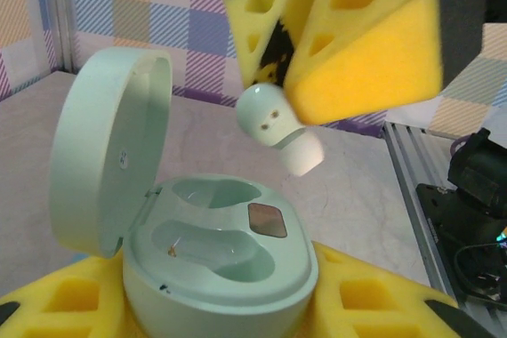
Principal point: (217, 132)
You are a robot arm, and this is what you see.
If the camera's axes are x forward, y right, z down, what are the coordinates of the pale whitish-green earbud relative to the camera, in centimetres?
(8.2, 1.2, -0.3)
